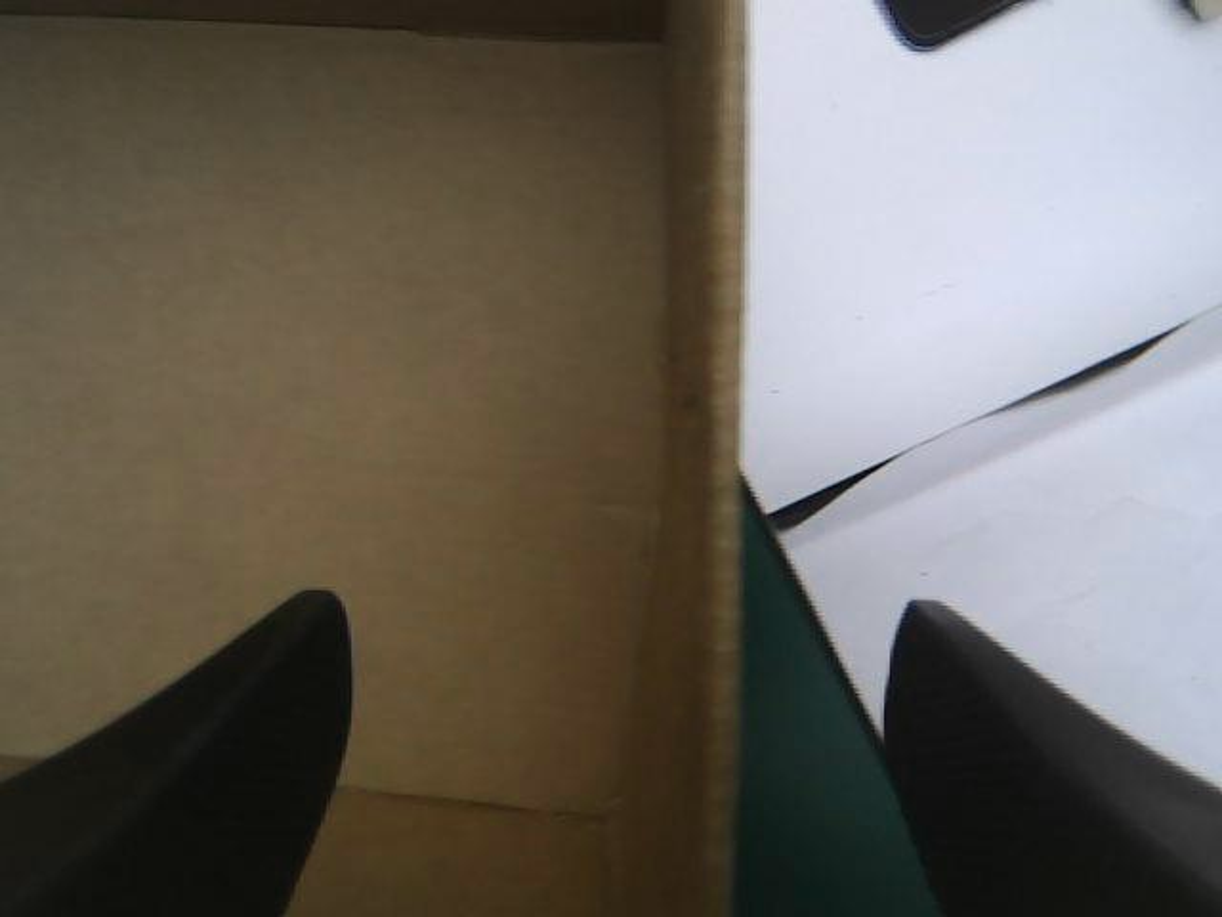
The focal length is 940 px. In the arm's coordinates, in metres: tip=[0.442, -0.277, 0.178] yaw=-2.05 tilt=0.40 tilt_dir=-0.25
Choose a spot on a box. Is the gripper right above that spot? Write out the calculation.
Box: pixel (371, 281)
Spot straight below the gripper: (654, 562)
Offset right in the picture ~ -0.071 m
Offset up in the picture ~ 0.067 m
Picture right, in the arm's axes = (cos(yaw), sin(yaw)) = (cos(-2.05), sin(-2.05)) = (-0.461, -0.887)
Picture up, in the arm's axes = (-sin(yaw), cos(yaw)) = (0.887, -0.461)
Move = offset right * picture right + offset up * picture up = -0.071 * (-0.461, -0.887) + 0.067 * (0.887, -0.461) = (0.092, 0.032) m
New position = tip + move = (0.442, -0.277) + (0.092, 0.032) = (0.534, -0.245) m
Distance to move = sqrt(0.092**2 + 0.032**2) = 0.097 m
Lined up (within 0.02 m)? 0.097 >= 0.02, so no
